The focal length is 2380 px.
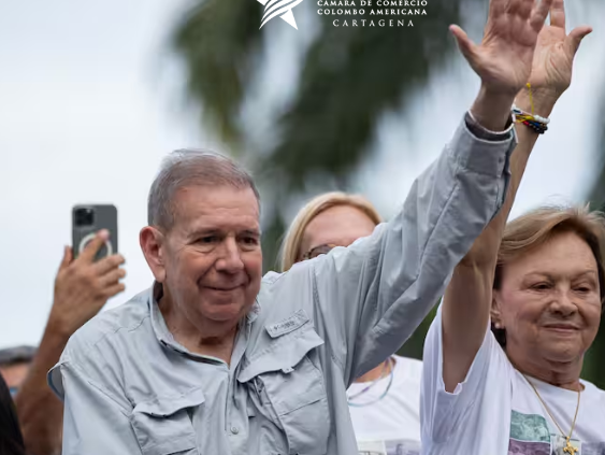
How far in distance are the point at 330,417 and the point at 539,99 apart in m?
0.93

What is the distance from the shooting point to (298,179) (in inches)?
482

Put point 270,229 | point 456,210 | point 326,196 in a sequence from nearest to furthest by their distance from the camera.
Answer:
point 456,210
point 326,196
point 270,229

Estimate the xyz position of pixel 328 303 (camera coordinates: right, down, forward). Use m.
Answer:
(0.05, 0.16, 4.95)

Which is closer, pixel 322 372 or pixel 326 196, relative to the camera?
pixel 322 372

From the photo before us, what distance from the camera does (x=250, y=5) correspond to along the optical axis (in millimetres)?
12317

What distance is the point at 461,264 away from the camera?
17.3ft

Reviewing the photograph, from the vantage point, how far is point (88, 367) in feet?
15.8

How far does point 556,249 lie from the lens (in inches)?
241

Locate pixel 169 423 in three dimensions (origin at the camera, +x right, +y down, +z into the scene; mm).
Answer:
(-258, 378, 4601)

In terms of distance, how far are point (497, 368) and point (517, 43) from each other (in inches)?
57.8

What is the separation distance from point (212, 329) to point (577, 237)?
162 cm

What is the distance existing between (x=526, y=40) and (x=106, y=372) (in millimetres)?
1082

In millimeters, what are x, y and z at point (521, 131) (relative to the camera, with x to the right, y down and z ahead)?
(469, -205, 5086)

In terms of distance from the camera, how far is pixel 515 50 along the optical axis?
445 centimetres

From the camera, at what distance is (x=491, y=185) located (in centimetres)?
436

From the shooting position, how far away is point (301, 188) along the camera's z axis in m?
12.2

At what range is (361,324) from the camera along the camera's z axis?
491cm

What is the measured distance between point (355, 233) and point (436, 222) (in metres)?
2.62

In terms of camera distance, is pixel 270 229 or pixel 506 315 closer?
pixel 506 315

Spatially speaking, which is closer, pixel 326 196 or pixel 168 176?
pixel 168 176

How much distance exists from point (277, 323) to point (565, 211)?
4.78 ft

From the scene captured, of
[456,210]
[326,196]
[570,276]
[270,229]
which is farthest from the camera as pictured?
[270,229]
